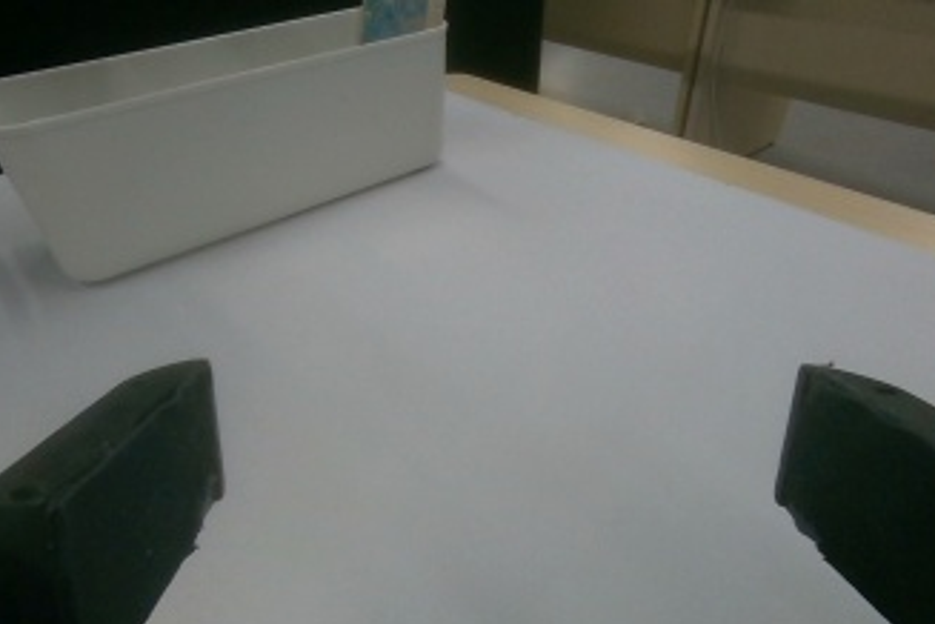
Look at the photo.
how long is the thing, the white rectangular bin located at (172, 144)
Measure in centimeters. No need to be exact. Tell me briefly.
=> Along its longest axis, the white rectangular bin located at (172, 144) measures 26 cm.
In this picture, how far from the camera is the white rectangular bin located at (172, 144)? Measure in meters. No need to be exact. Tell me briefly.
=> The distance between the lens and the white rectangular bin located at (172, 144) is 0.33 m.
